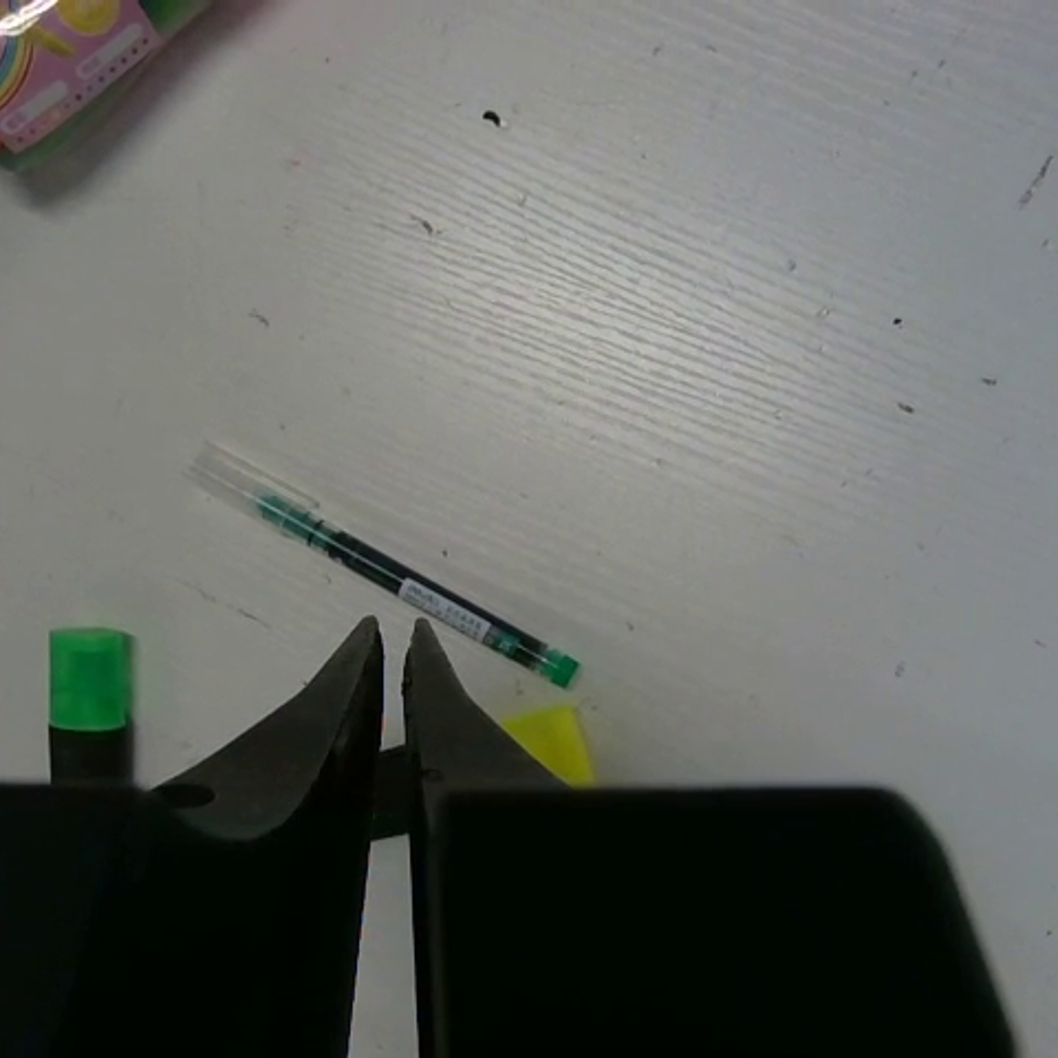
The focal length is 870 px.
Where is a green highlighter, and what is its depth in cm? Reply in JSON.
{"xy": [89, 679], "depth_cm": 28.6}
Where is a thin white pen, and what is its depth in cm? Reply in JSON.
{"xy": [386, 569], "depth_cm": 27.5}
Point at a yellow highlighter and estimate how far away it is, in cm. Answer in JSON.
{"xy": [552, 739], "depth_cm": 25.5}
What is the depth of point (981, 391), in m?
0.236
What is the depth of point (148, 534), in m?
0.296
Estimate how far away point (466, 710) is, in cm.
10.2
